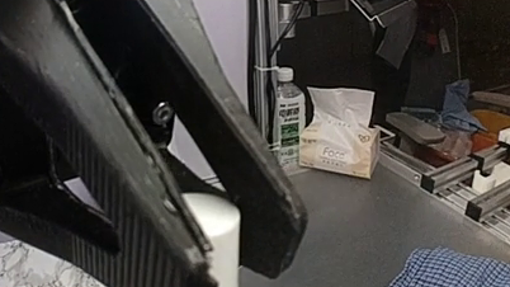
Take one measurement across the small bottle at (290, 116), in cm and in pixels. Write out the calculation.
Actual size ≈ 18.2 cm
Opposite edges: (287, 168), (293, 72)
Apparent size = √((293 − 287)² + (168 − 72)²) = 96 px
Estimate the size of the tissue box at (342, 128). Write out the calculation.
Actual size ≈ 15.1 cm
Opposite edges: (335, 171), (350, 90)
Apparent size = √((350 − 335)² + (171 − 90)²) = 82 px
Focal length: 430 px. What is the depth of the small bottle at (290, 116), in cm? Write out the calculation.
Depth = focal length × actual size ÷ apparent size = 430 × 18.2 ÷ 96 = 81.5 cm
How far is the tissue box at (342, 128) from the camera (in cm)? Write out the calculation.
Depth = focal length × actual size ÷ apparent size = 430 × 15.1 ÷ 82 = 79.2 cm
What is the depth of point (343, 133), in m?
0.746
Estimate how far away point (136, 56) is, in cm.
9.3
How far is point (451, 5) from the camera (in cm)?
130.3
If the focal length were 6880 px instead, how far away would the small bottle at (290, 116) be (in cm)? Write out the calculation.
Depth = focal length × actual size ÷ apparent size = 6880 × 18.2 ÷ 96 = 1304.3 cm
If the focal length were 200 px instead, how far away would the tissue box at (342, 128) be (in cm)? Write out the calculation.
Depth = focal length × actual size ÷ apparent size = 200 × 15.1 ÷ 82 = 36.8 cm
